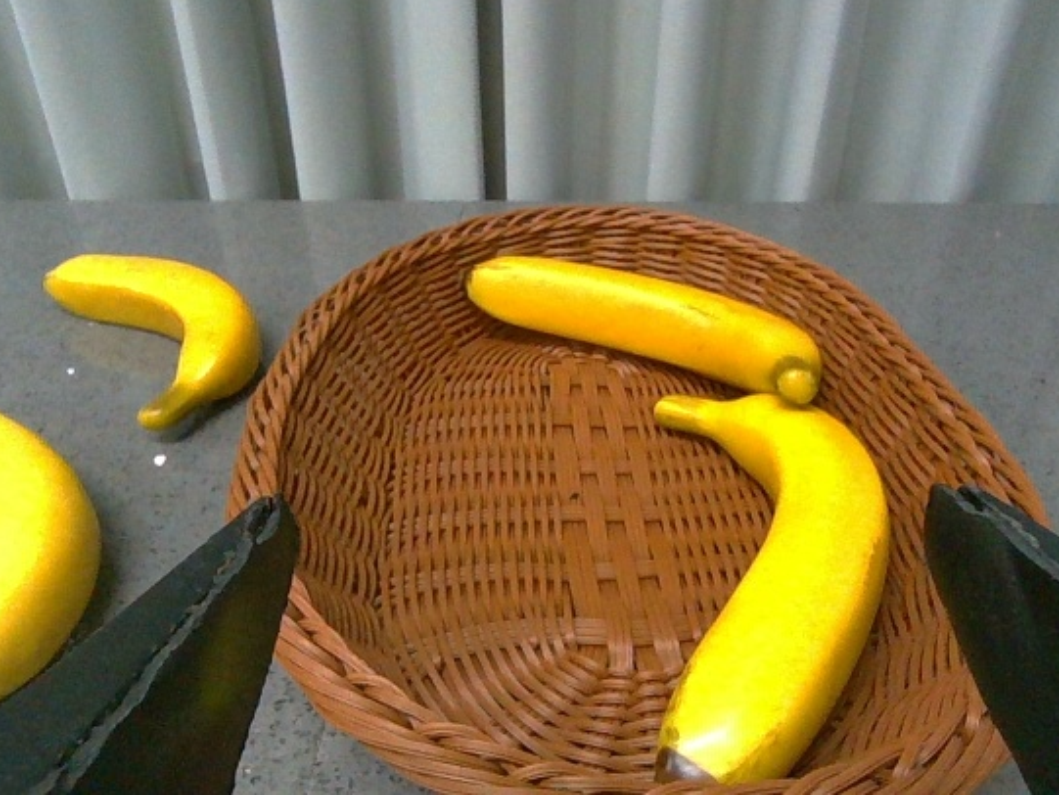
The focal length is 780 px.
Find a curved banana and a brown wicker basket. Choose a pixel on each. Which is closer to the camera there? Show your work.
Curved banana: pixel (16, 600), depth ≈ 24.7 cm
Brown wicker basket: pixel (525, 551), depth ≈ 29.6 cm
Comparison: 24.7 < 29.6
Closer: curved banana
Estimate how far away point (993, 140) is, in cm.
65.7
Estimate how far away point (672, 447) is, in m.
0.35
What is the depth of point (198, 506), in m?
0.33
